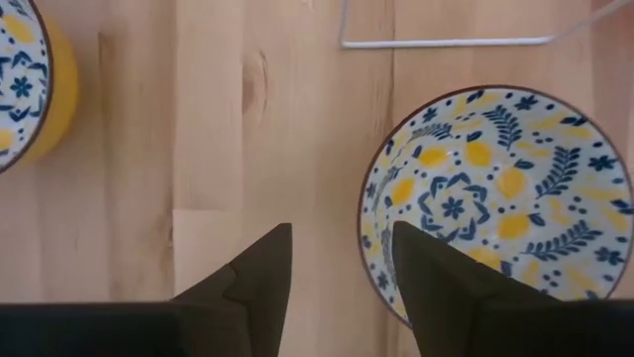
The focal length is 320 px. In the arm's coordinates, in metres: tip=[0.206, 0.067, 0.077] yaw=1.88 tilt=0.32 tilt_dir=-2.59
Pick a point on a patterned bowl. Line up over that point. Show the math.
Patterned bowl: pixel (496, 170)
Going straight down, the gripper lands at: (343, 204)
Offset right in the image ≈ 0.086 m
Offset up in the image ≈ 0.022 m
Image right, in the arm's axes = (cos(yaw), sin(yaw)) = (cos(1.88), sin(1.88)) = (-0.304, 0.953)
Image up, in the arm's axes = (-sin(yaw), cos(yaw)) = (-0.953, -0.304)
Move = offset right · image right + offset up · image up = 0.086 · (-0.304, 0.953) + 0.022 · (-0.953, -0.304) = (-0.047, 0.075) m
New position = tip + move = (0.206, 0.067) + (-0.047, 0.075) = (0.159, 0.142) m
Length of the move = √((-0.047)² + 0.075²) = 0.089 m
Lined up before the move (within 0.02 m)? 0.089 ≥ 0.02, so no
